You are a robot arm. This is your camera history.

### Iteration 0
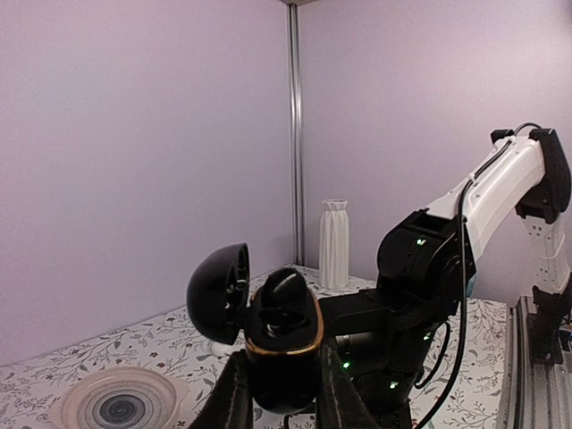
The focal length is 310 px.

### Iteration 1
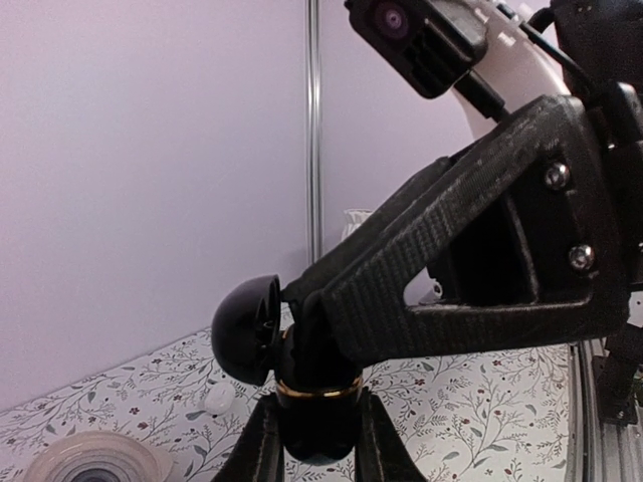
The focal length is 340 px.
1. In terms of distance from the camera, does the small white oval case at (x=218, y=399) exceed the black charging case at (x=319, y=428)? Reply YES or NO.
YES
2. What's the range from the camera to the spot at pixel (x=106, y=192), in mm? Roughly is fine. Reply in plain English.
The spot at pixel (x=106, y=192) sits about 503 mm away.
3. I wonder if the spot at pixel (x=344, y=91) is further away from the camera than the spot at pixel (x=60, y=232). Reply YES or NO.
YES
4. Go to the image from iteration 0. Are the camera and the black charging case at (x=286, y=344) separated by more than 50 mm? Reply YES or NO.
YES
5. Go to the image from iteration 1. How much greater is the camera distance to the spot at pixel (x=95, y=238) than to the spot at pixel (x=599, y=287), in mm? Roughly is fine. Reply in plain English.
The gap is 433 mm.
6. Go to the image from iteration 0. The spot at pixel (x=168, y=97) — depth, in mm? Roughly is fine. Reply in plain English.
Roughly 648 mm.
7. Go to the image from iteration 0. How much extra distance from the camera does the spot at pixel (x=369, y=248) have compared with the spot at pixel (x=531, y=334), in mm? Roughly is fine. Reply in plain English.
My estimate is 465 mm.
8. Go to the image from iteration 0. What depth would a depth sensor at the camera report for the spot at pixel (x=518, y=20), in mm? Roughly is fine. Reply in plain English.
About 517 mm from the camera.
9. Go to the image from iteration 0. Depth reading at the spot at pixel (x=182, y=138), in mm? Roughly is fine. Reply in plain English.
It's 693 mm away.
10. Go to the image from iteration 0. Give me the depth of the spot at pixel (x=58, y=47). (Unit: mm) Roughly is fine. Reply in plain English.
Depth: 429 mm.
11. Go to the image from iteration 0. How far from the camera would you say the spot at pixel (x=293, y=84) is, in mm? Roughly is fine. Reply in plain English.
Estimated at 982 mm.
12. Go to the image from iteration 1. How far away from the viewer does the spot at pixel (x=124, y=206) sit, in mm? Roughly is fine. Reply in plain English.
Around 533 mm.
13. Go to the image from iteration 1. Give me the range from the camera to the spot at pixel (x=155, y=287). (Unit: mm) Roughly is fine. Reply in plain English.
603 mm from the camera.
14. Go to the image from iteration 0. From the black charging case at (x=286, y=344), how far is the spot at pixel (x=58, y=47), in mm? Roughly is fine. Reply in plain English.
~670 mm
